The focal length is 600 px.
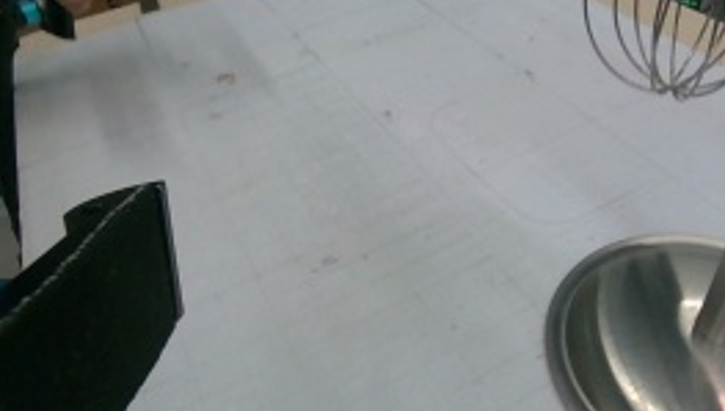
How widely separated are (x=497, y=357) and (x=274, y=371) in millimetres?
109

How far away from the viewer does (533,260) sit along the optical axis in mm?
328

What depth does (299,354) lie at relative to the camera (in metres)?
0.31

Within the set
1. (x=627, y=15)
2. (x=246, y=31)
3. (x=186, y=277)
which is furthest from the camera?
(x=246, y=31)

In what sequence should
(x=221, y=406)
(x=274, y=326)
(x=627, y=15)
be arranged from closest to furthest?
(x=221, y=406) → (x=274, y=326) → (x=627, y=15)

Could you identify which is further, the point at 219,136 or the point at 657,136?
the point at 219,136

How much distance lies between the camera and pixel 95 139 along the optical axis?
47.3cm

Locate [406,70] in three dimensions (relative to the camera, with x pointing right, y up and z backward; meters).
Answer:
(0.037, 0.112, -0.490)

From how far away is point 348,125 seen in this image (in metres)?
0.44

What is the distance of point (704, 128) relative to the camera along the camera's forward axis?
1.276ft

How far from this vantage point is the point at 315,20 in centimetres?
57.3

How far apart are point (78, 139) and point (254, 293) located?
0.23m

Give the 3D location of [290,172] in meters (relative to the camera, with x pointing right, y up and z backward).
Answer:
(-0.048, 0.023, -0.412)

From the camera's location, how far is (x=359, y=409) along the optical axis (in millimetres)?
280

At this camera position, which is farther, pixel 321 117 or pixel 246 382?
pixel 321 117

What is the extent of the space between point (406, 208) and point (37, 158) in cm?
28.9

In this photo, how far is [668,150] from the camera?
37.9 centimetres

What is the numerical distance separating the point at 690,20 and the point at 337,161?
13.81 inches

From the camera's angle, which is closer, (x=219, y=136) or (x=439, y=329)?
(x=439, y=329)

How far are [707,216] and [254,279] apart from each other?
0.26 metres

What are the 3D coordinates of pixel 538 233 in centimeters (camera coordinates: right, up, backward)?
(10.2, -1.6, -34.2)

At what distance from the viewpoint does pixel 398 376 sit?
29.0cm

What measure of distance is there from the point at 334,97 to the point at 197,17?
23.0 centimetres
